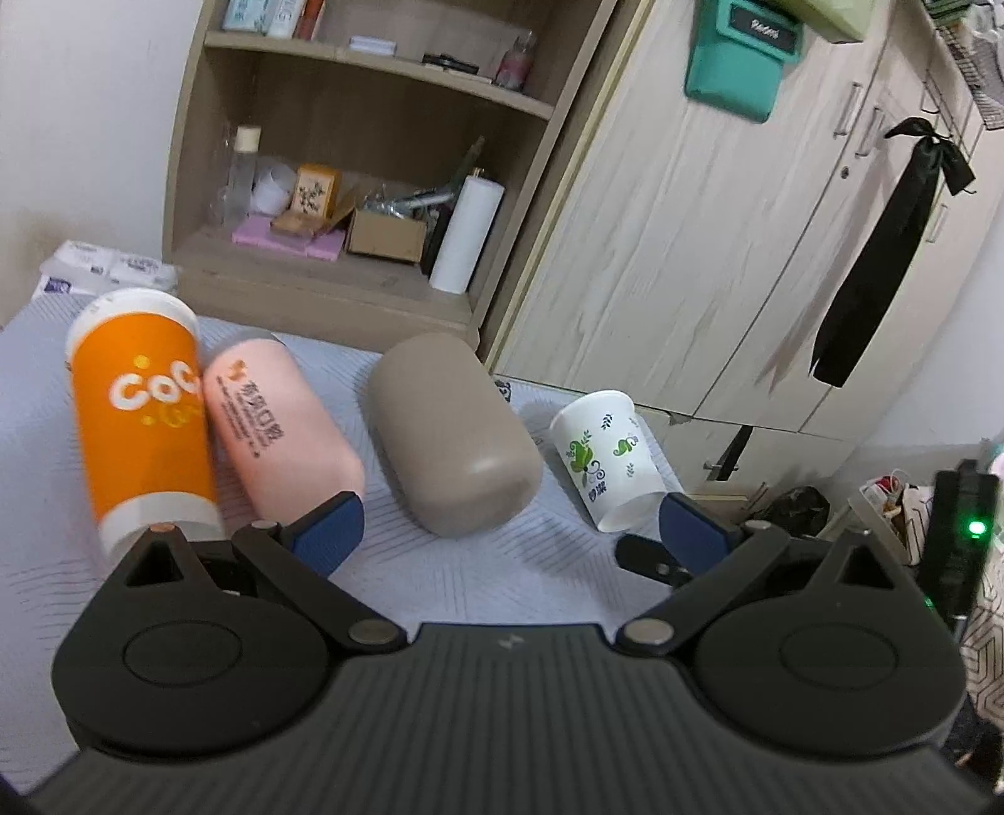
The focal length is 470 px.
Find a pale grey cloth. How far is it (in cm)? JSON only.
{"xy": [545, 567], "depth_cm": 26.4}
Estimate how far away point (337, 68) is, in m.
0.622
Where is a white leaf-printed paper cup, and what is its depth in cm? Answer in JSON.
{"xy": [597, 437], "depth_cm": 30.3}
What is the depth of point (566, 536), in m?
0.290
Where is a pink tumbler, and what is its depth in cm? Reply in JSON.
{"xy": [290, 456], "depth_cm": 19.1}
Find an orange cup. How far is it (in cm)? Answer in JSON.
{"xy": [130, 346], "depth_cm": 17.1}
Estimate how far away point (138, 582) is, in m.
0.063
